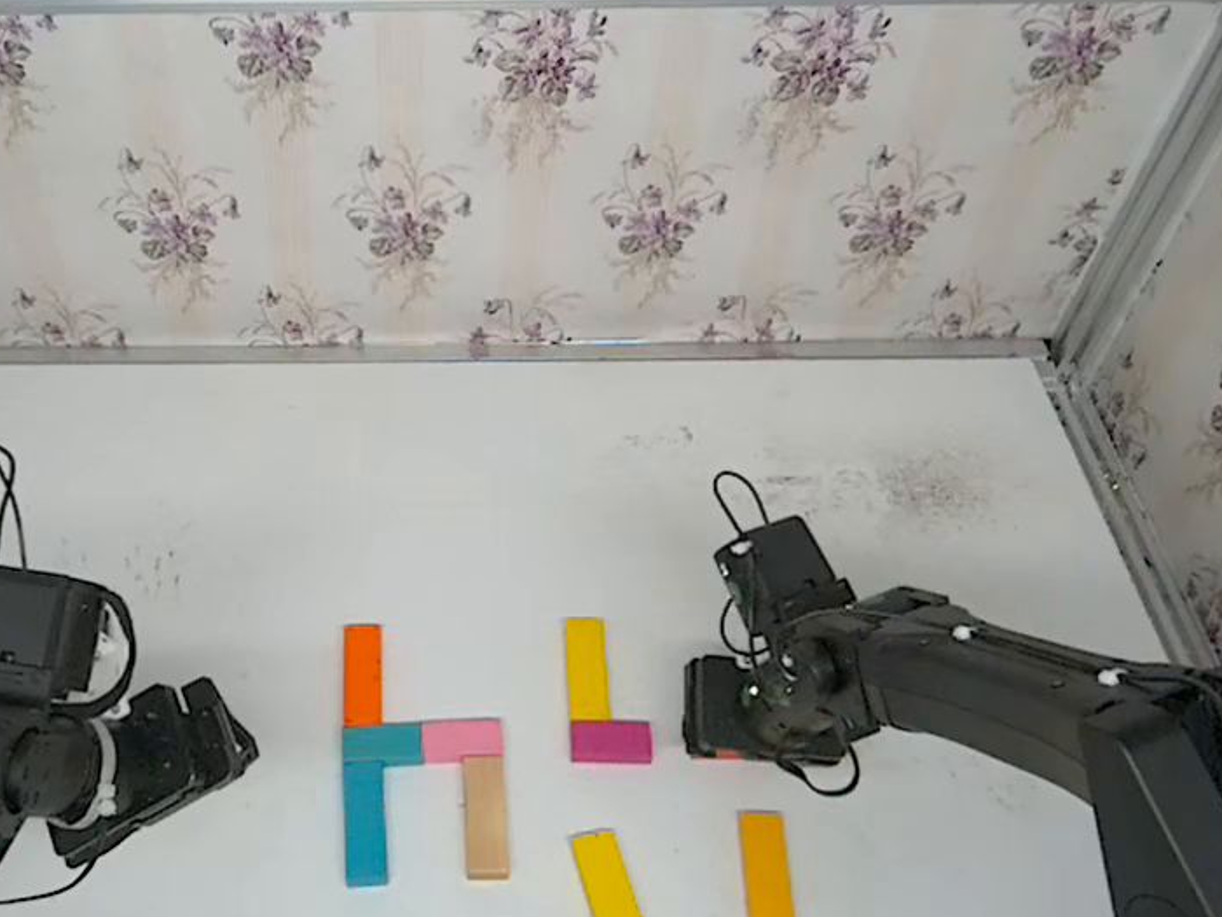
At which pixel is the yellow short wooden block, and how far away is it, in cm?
(589, 650), 101.1 cm
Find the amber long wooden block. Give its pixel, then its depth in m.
(772, 895), 0.891 m
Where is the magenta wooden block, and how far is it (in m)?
(589, 741), 0.966 m
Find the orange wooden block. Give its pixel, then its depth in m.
(363, 643), 1.013 m
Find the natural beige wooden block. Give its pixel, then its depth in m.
(486, 783), 0.939 m
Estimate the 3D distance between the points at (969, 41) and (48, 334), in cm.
86.6
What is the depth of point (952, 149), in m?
1.114
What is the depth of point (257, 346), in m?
1.262
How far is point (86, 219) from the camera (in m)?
1.153
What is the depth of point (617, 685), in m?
0.991
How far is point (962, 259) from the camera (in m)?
1.209
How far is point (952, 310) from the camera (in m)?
1.259
